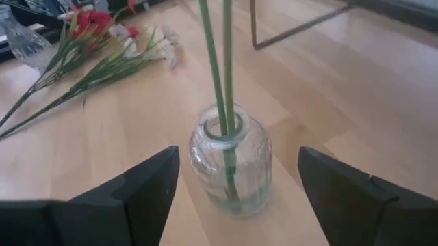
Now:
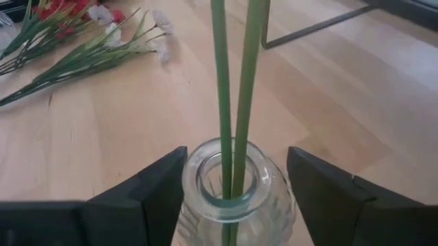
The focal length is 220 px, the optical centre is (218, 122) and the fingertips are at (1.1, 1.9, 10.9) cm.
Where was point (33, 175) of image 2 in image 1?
[77, 160]
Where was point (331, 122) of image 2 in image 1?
[309, 105]
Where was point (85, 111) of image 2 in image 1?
[112, 110]
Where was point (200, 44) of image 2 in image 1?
[200, 50]
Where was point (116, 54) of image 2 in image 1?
[133, 63]
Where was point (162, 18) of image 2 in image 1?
[169, 30]
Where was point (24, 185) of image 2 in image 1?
[71, 167]
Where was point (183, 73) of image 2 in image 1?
[188, 74]
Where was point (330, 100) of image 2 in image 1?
[310, 88]
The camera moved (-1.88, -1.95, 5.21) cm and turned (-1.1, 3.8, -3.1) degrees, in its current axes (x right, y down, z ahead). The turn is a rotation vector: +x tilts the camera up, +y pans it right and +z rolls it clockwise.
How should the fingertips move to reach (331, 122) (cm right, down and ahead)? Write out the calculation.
Same point in image 1: (309, 105)
Lens distortion: small
Corrected for the turn = (309, 105) rotated by (1.1, -3.8, 3.1) degrees = (293, 106)
Shift in x = 293 - 331 = -38 px
Pixels from centre = 293 - 218 = 75 px
Depth = (focal length · move right - pixels from centre · move ahead) / shift = (220 · (-1.88) - 75 · 5.21) / (-38) = (-413.6 - 390.75) / (-38) = -804.35 / (-38) = 21.2 cm
Right of the camera = (x - centre x) · depth / focal length = (331 - 218) · 21.2 / 220 = 10.9 cm
Down from the camera = (y - centre y) · depth / focal length = (122 - 122) · 21.2 / 220 = 0.0 cm
From the fingertips = (right, down, depth) - fingertips = (10.9, 0.0, 21.2) - (1.1, 1.9, 10.9) = (9.8, -1.9, 10.3) cm
Between the fingers? no
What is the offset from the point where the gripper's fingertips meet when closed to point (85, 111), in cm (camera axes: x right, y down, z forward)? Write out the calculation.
Same point in image 1: (112, 110)
Lens distortion: small
Corrected for the turn = (112, 110) rotated by (1.1, -3.8, 3.1) degrees = (94, 99)
Shift in y = 99 - 111 = -12 px
Pixels from centre = 99 - 122 = -23 px
Depth = (focal length · move down - pixels from centre · move ahead) / shift = (220 · (-1.95) - (-23) · 5.21) / (-12) = (-429 - (-119.83)) / (-12) = -309.17 / (-12) = 25.8 cm
Right of the camera = (x - centre x) · depth / focal length = (85 - 218) · 25.8 / 220 = -15.6 cm
Down from the camera = (y - centre y) · depth / focal length = (111 - 122) · 25.8 / 220 = -1.3 cm
From the fingertips = (right, down, depth) - fingertips = (-15.6, -1.3, 25.8) - (1.1, 1.9, 10.9) = (-16.7, -3.2, 14.9) cm
Between the fingers? no
